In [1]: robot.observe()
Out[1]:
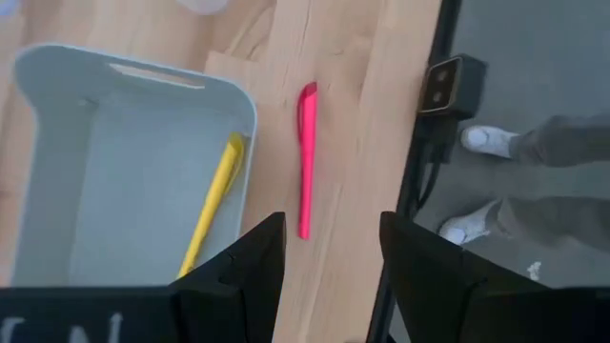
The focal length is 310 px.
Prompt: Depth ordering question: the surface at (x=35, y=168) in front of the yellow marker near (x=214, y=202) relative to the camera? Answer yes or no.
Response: yes

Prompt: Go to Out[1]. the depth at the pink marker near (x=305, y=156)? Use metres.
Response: 0.277

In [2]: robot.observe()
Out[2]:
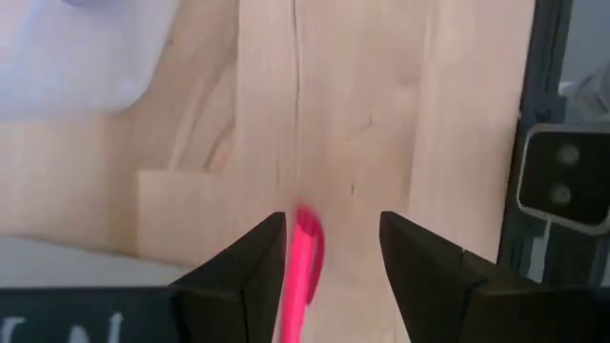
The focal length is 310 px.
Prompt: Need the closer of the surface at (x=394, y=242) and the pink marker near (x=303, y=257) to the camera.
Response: surface at (x=394, y=242)

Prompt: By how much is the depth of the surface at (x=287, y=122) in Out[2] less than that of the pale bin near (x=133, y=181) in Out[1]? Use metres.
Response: 0.100

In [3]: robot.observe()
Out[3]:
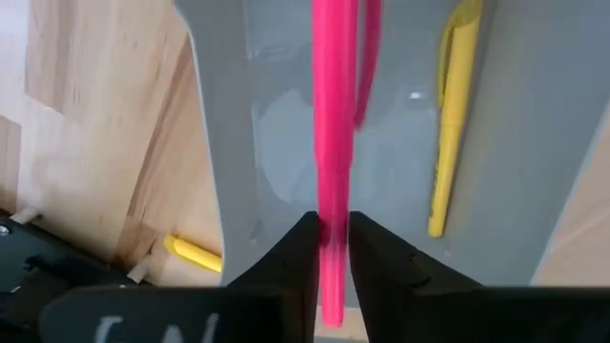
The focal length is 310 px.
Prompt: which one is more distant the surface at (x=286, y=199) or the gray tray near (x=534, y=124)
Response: surface at (x=286, y=199)

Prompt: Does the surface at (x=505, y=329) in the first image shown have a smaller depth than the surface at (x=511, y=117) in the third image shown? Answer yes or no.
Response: yes

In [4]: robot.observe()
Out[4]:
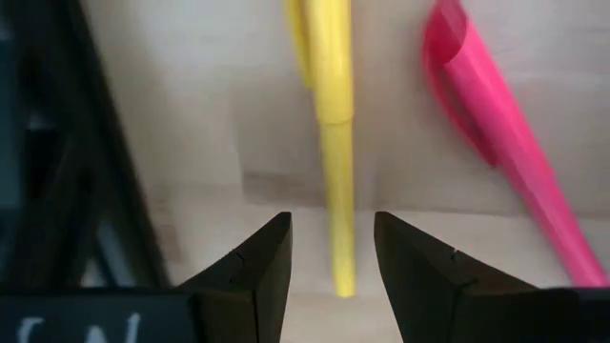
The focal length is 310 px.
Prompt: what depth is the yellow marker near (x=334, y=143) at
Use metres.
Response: 0.096

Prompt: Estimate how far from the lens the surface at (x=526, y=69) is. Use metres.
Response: 0.088

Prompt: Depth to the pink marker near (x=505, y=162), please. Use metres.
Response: 0.095

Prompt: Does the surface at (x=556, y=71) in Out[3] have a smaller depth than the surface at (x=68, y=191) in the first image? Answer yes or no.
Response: yes

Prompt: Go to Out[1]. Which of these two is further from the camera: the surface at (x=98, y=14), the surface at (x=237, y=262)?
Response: surface at (x=98, y=14)

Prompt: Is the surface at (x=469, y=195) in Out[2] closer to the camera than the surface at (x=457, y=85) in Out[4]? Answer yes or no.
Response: no

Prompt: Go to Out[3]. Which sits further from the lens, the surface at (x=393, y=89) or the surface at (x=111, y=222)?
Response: surface at (x=111, y=222)

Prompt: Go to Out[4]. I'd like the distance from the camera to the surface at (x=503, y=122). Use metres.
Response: 0.087

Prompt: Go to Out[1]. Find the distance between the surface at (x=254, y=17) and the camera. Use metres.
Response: 0.271

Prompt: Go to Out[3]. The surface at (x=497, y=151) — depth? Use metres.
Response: 0.183

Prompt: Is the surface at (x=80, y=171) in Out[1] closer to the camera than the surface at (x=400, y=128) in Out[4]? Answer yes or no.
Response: no

